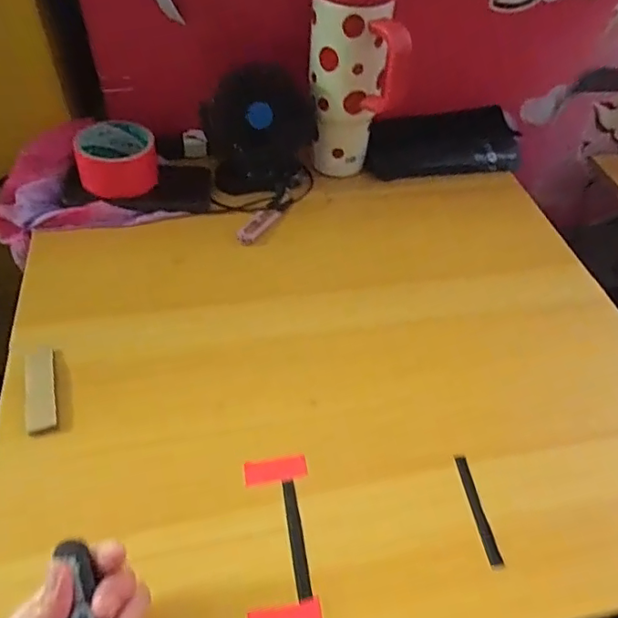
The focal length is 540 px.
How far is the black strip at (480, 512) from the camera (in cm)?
41.0
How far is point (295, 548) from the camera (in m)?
0.387
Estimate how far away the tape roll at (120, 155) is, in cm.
61.5
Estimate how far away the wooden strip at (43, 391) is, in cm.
45.2
